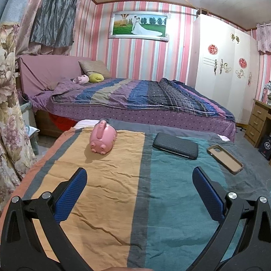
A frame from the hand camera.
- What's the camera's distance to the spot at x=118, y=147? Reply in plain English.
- 1.3 feet.
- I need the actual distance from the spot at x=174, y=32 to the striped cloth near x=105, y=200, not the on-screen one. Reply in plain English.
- Around 10.0 feet.
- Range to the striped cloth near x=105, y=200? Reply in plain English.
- Somewhere near 0.8 feet.
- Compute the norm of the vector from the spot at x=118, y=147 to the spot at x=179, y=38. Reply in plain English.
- About 9.4 feet apart.
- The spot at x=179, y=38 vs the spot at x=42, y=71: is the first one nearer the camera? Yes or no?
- No.
